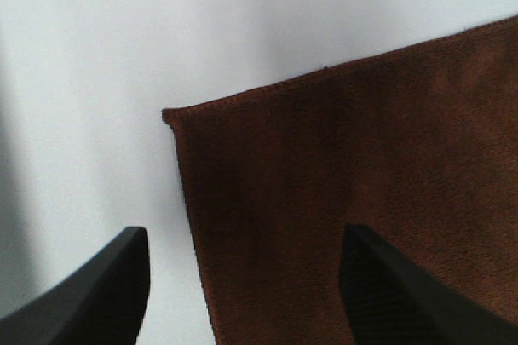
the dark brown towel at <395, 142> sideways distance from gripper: right: 65 mm
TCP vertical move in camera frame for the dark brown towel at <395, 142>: up
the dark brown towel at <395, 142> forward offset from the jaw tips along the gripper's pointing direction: 63 mm
